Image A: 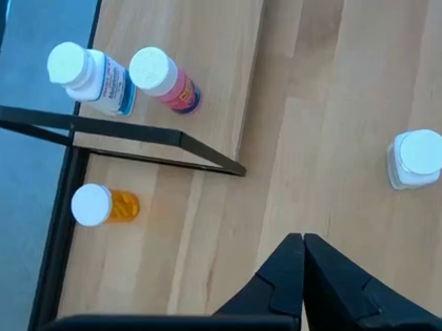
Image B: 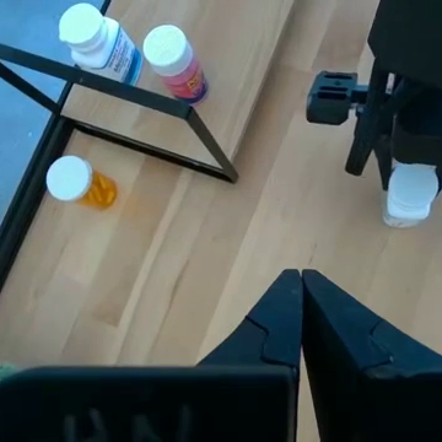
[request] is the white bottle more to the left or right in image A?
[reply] left
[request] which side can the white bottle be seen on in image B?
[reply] right
